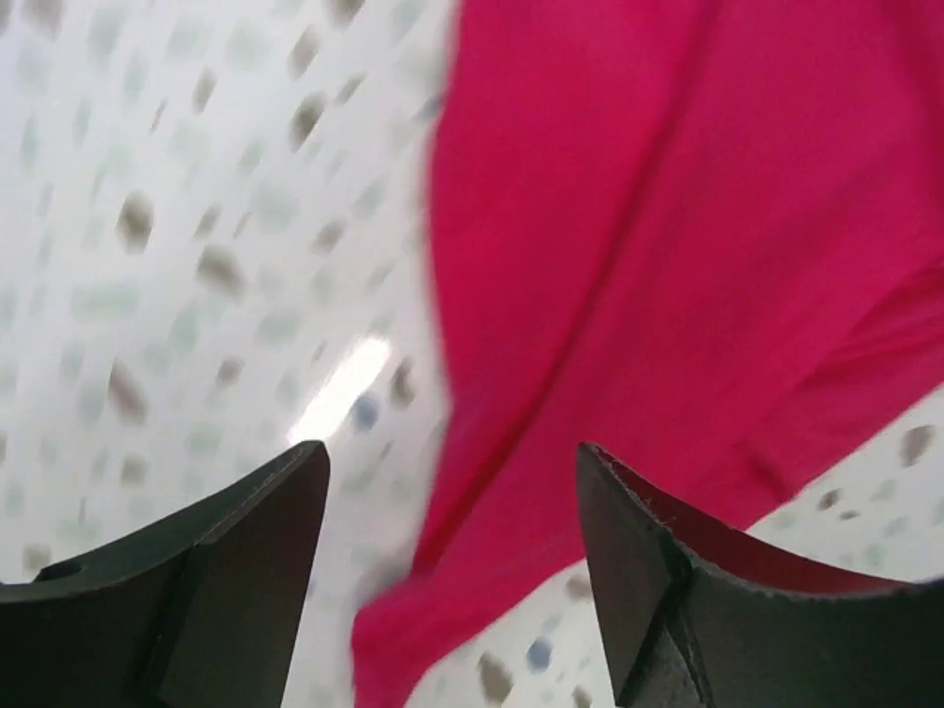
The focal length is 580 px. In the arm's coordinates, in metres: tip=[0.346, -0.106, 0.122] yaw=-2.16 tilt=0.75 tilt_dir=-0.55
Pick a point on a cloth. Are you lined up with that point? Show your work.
Cloth: pixel (693, 266)
Where the gripper would land if it went straight down: (468, 390)
Error right in the picture ≈ 0.098 m
Error up in the picture ≈ 0.056 m
Picture right, in the arm's axes = (cos(yaw), sin(yaw)) = (cos(-2.16), sin(-2.16)) = (-0.556, -0.831)
Picture up, in the arm's axes = (-sin(yaw), cos(yaw)) = (0.831, -0.556)
Move = error right × picture right + error up × picture up = 0.098 × (-0.556, -0.831) + 0.056 × (0.831, -0.556) = (-0.008, -0.113) m
New position = tip + move = (0.346, -0.106) + (-0.008, -0.113) = (0.338, -0.219) m
Distance to move = √((-0.008)² + (-0.113)²) = 0.113 m
Lined up (within 0.02 m)? 0.113 ≥ 0.02, so no
